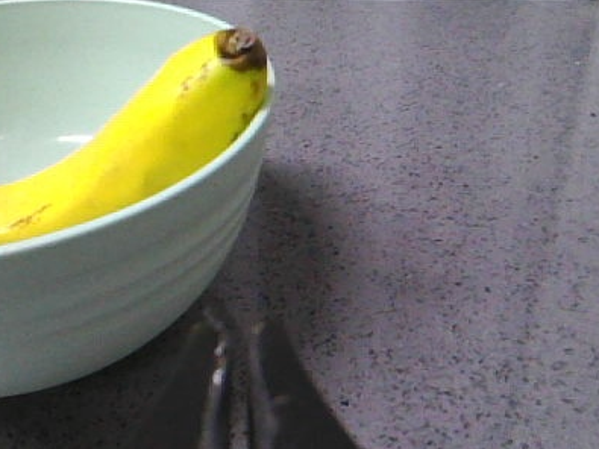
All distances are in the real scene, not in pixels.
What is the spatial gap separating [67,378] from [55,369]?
0.012 metres

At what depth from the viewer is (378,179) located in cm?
37.8

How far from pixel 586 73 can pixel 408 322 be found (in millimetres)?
269

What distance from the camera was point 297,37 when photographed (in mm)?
540

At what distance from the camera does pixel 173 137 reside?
23.5cm

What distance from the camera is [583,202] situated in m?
0.362

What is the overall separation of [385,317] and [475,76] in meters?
0.239

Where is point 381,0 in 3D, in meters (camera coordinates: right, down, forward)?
(0.067, -0.184, 0.609)

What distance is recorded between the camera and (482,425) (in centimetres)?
25.4

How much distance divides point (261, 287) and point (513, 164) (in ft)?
0.524

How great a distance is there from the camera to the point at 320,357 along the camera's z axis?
27.7cm

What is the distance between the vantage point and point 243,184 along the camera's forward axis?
0.225 metres

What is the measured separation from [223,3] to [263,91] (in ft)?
1.339

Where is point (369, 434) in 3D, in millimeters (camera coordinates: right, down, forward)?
(22, 68, 250)

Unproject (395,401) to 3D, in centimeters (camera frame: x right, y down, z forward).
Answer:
(3.2, 5.9, 26.1)

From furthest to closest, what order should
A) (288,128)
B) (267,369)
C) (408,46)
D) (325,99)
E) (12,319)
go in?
(408,46) > (325,99) > (288,128) > (12,319) > (267,369)

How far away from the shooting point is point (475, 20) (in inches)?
22.27

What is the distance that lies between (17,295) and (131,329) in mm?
44

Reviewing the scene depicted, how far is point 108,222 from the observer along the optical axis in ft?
0.584

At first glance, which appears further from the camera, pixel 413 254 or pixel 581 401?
pixel 413 254

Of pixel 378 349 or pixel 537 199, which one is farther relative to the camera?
pixel 537 199

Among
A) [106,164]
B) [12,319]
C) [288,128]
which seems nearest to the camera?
[12,319]
